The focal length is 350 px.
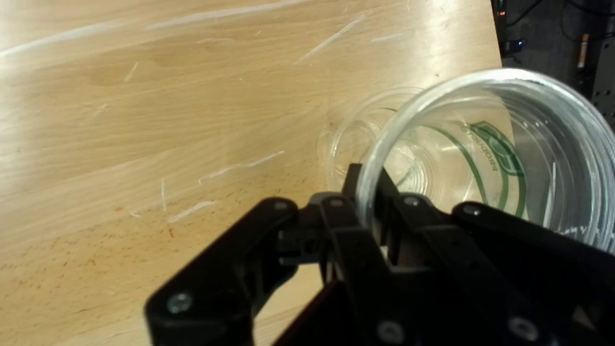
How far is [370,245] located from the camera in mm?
96

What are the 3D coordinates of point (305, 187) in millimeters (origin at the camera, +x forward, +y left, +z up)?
(323, 3, -12)

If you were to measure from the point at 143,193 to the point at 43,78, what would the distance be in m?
0.117

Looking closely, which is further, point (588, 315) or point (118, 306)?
point (118, 306)

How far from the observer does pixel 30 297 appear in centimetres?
29.9

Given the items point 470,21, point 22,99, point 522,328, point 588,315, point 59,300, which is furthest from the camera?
point 470,21

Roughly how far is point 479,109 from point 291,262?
126 mm

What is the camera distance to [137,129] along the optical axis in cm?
29.4

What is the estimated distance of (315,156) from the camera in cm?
32.0

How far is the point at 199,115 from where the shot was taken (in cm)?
30.0

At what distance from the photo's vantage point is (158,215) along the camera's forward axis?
30.6 cm

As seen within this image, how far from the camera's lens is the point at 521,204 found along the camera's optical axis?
197 mm

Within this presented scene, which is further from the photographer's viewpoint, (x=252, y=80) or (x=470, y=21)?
(x=470, y=21)

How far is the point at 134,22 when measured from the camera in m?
0.284

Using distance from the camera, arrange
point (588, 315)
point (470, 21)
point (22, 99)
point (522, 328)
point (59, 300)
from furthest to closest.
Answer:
point (470, 21), point (59, 300), point (22, 99), point (588, 315), point (522, 328)

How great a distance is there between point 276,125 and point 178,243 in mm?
136

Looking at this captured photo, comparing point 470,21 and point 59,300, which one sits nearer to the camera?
point 59,300

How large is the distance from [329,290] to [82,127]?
0.282 meters

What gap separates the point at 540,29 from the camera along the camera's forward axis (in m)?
1.593

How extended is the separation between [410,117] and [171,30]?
0.755 feet

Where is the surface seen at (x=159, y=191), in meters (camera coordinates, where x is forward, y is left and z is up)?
(0.303, 0.128, -0.015)

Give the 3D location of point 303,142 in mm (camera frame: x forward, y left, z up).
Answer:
(317, 4, 28)

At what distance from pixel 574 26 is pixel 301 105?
1.877 m
